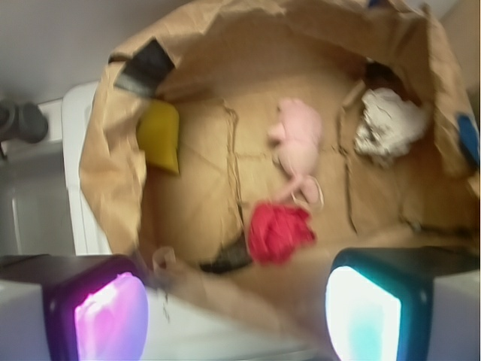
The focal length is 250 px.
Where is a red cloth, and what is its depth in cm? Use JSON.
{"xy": [279, 232], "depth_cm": 18.7}
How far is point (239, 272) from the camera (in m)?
0.219
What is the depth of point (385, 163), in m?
0.225
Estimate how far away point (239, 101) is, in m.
0.245
